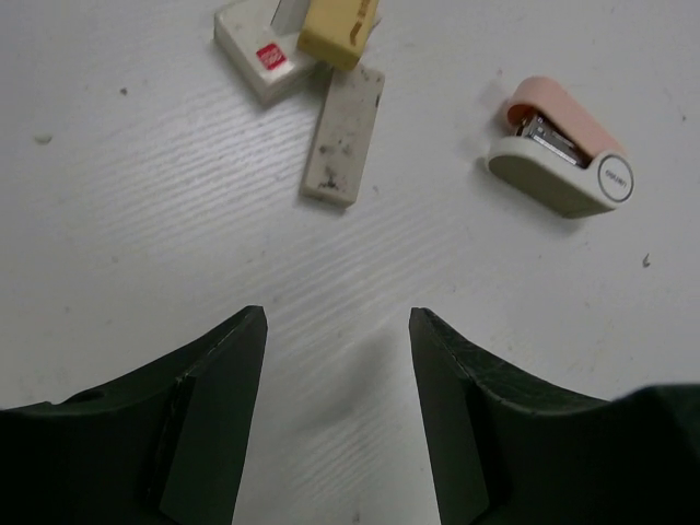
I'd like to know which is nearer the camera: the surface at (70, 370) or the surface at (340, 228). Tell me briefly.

The closer one is the surface at (70, 370).

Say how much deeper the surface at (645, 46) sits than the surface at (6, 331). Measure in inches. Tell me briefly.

My estimate is 3.9 in.

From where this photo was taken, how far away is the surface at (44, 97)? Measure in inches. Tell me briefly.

I'd estimate 5.4 in.

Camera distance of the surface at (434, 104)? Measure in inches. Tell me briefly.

7.3 in or so.

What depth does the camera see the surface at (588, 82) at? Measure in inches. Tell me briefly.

Depth: 8.5 in.

